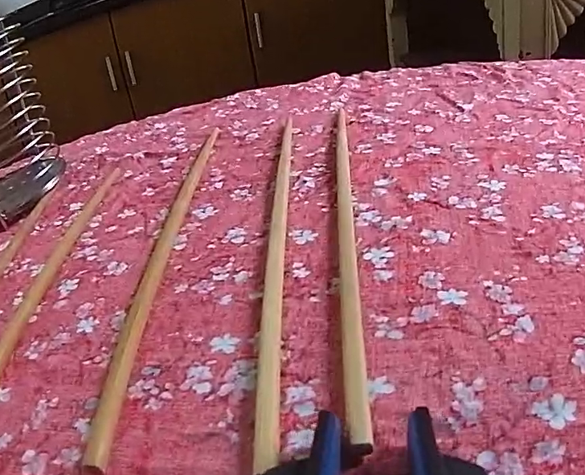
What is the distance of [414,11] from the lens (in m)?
1.296

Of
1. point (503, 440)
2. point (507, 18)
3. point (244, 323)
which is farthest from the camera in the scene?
point (507, 18)

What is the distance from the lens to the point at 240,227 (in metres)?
0.230

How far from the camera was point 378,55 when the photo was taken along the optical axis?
4.681ft

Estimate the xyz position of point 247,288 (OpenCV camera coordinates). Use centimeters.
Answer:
(-1.8, 1.9, 18.9)

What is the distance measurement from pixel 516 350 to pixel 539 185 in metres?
0.117

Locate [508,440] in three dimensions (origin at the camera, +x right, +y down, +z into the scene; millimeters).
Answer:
(56, 53, 114)

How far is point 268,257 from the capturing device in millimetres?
197

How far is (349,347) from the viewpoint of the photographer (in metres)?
0.148

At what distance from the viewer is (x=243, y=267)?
0.665 feet

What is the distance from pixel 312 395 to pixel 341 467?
27 millimetres

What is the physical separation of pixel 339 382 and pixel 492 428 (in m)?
0.048

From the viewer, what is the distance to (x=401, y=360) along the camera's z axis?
145 mm

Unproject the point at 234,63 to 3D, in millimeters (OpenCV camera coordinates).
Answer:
(-181, -510, 1381)

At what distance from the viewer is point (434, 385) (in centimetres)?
13.4

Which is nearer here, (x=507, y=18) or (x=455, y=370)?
(x=455, y=370)

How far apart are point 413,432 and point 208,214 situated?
0.173m

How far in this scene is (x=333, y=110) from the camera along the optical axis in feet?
1.168

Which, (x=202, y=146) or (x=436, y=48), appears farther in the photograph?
(x=436, y=48)

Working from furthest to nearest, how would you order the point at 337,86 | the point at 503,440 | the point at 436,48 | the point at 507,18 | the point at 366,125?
the point at 436,48, the point at 507,18, the point at 337,86, the point at 366,125, the point at 503,440

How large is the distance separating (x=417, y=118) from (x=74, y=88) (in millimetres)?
1300

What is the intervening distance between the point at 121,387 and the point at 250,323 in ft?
0.166

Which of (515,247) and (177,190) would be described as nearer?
(515,247)
